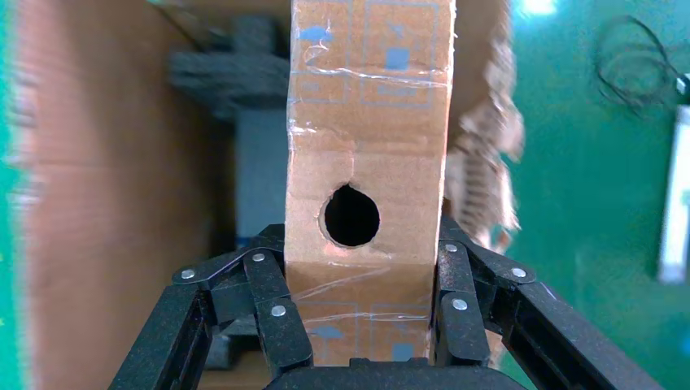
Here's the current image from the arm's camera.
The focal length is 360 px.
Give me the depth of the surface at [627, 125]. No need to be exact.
44 centimetres
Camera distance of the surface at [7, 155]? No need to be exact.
40 centimetres
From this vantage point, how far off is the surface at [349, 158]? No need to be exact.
11 centimetres
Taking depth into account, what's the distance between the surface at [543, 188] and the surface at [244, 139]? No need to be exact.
38 centimetres
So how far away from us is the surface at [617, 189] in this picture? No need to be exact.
46 centimetres
